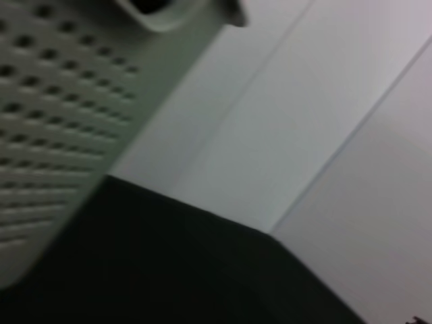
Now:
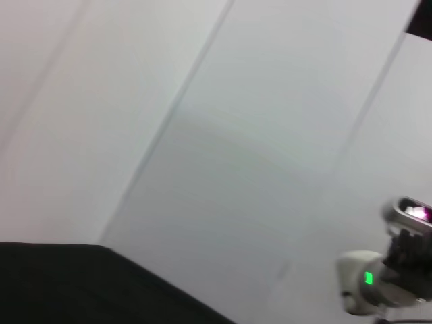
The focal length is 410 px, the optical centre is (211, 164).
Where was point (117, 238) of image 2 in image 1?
[288, 235]
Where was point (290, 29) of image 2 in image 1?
out of view
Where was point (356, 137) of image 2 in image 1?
out of view
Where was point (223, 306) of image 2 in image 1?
out of view
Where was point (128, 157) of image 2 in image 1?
[317, 158]
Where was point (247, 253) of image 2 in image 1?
[428, 293]
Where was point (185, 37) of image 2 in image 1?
[410, 44]
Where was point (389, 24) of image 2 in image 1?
out of view
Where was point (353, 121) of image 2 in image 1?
out of view
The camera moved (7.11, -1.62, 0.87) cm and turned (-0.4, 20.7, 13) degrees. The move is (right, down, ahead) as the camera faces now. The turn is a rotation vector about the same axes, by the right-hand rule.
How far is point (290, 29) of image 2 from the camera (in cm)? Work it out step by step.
In image 1: out of view, so can't triangulate
Depth ≈ 88.8 cm
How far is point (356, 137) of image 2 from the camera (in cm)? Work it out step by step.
In image 1: out of view, so can't triangulate
Depth ≈ 89.1 cm
